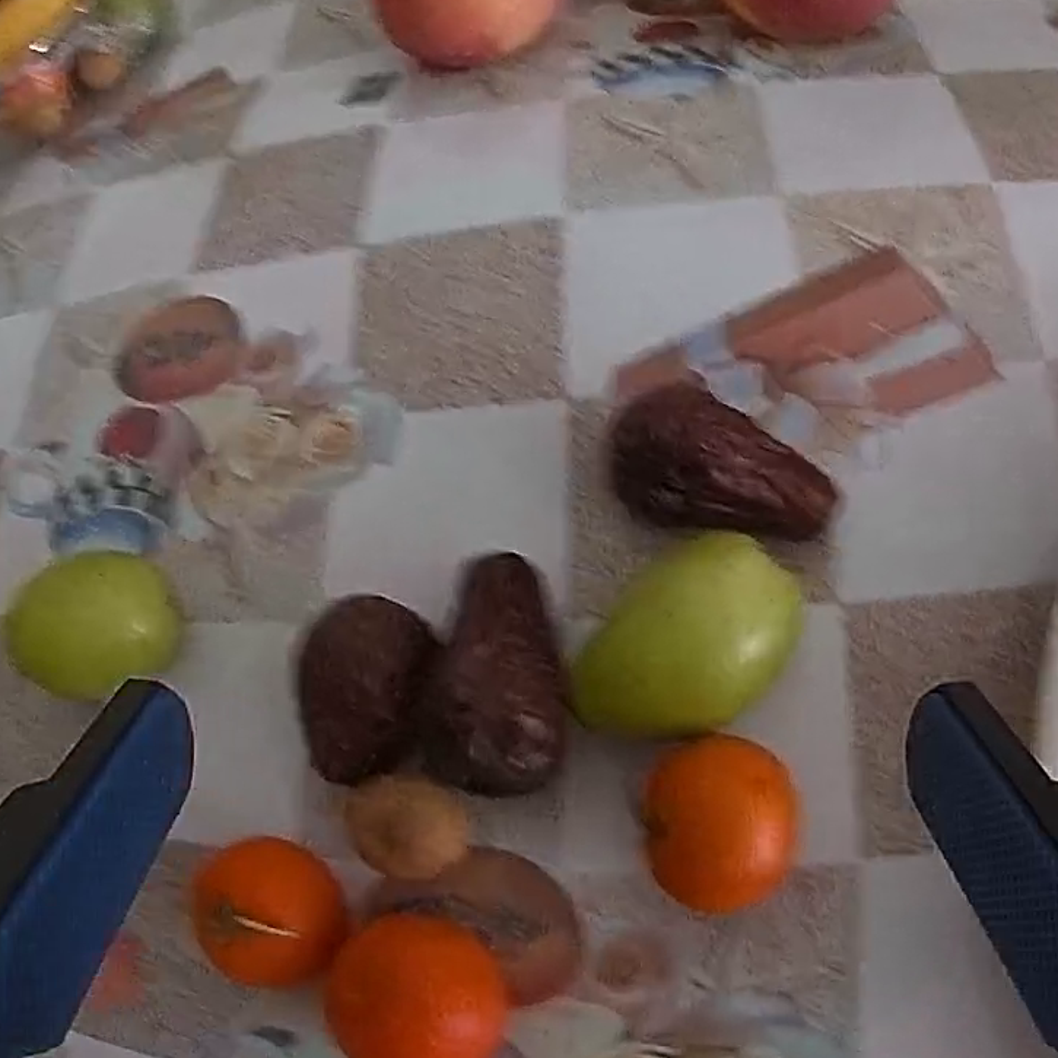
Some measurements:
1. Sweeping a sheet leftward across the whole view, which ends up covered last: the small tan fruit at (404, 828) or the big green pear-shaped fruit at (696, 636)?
The small tan fruit
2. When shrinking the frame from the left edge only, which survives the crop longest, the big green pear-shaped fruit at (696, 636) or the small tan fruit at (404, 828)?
The big green pear-shaped fruit
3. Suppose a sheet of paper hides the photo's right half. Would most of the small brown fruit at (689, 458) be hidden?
Yes
